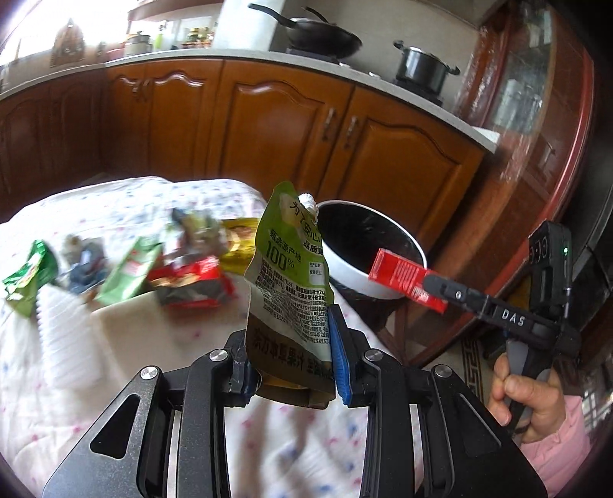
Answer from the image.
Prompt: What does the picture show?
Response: A gripper holds a crumpled green wrapper over a table scattered with packaging, while a hand in a pink sleeve works another gripper holding a red box in a kitchen.

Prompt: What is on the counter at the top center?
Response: It is a dark frying pan.

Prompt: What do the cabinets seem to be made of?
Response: They seem to be made of brown wood.

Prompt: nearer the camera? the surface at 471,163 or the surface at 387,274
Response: Should be the surface at 387,274.

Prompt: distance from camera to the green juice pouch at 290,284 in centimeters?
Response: It's about 10.6 cm away.

